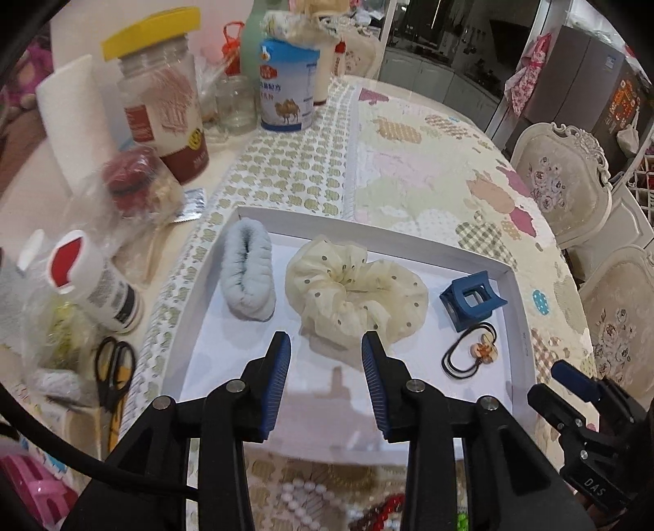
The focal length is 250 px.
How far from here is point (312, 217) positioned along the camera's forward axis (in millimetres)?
250

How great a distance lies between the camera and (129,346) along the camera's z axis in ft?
0.589

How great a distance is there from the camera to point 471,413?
2.55 inches

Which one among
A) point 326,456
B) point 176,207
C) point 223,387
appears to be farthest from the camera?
point 176,207

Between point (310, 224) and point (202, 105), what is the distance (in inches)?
13.05

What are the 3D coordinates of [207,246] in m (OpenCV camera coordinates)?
(-0.130, -0.031, 0.253)

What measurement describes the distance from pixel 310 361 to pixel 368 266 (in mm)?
99

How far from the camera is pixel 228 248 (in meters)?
0.199

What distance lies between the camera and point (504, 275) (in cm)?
26.4

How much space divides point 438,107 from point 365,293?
76.9 cm

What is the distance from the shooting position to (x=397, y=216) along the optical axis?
1.019 feet

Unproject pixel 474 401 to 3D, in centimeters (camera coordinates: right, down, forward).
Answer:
(14.7, 12.6, 19.6)

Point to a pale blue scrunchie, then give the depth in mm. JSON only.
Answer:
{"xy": [249, 278], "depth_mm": 192}

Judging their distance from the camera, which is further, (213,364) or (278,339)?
(213,364)

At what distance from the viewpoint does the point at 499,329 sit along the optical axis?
241 mm

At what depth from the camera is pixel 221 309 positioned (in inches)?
8.51

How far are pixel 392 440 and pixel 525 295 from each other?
337mm

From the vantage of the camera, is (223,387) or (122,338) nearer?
(223,387)
